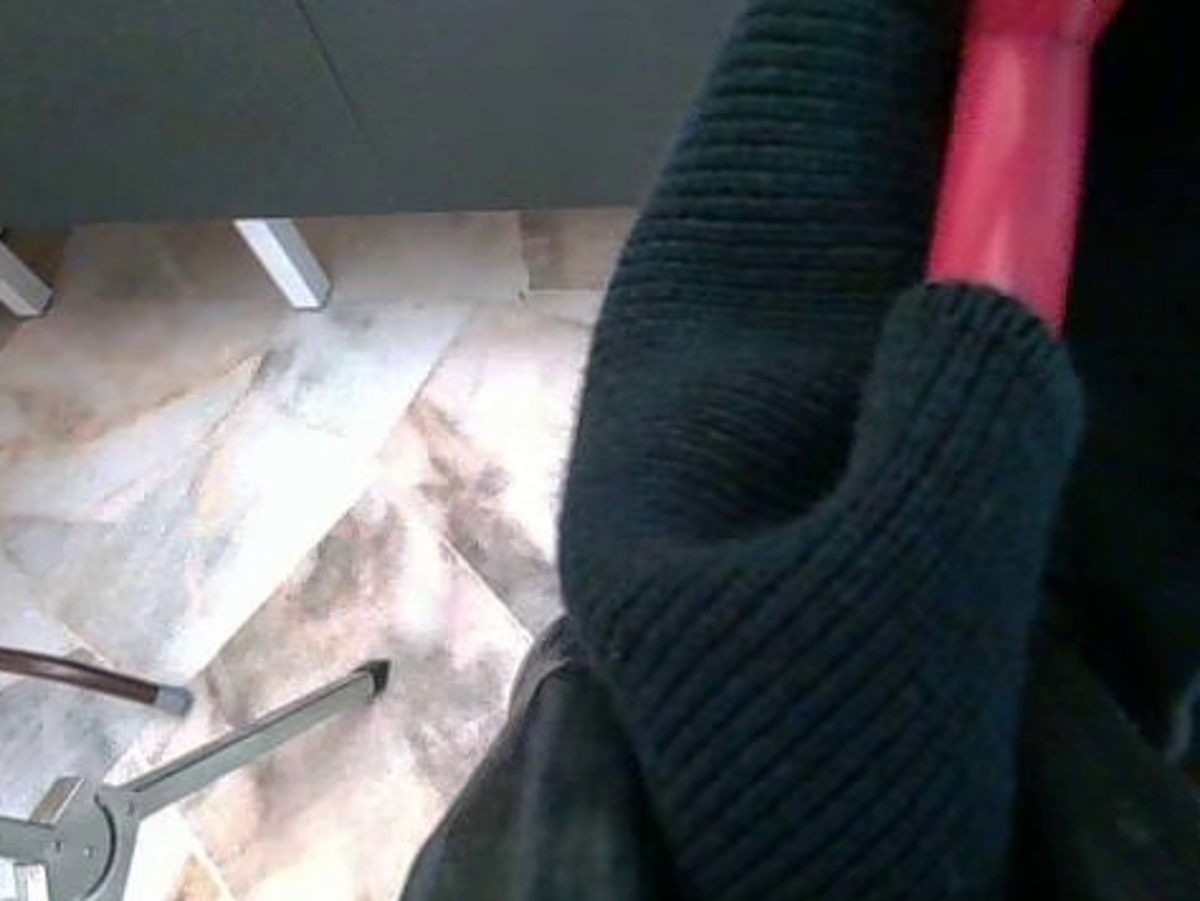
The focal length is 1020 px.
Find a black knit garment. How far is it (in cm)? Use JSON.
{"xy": [818, 674], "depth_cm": 5.6}
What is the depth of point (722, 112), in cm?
7.4
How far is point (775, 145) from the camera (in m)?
0.072
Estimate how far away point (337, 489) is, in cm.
106.9
